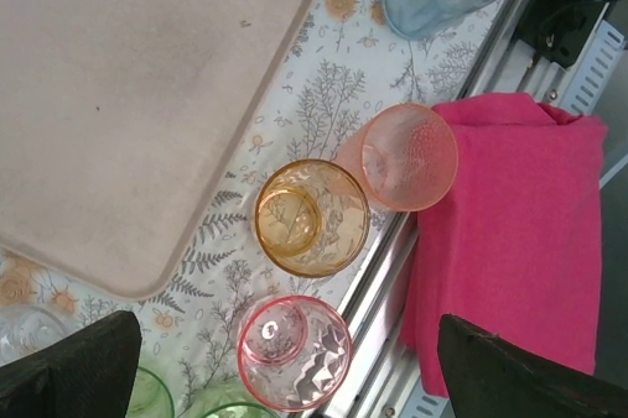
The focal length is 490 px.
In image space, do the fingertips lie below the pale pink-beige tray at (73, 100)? yes
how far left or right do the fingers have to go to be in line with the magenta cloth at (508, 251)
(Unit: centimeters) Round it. right: 19 centimeters
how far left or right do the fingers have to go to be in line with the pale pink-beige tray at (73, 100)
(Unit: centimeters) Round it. left: 17 centimeters
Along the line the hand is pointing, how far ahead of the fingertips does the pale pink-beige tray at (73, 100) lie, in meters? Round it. approx. 0.26 meters
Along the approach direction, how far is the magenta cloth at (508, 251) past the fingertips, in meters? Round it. approx. 0.20 meters
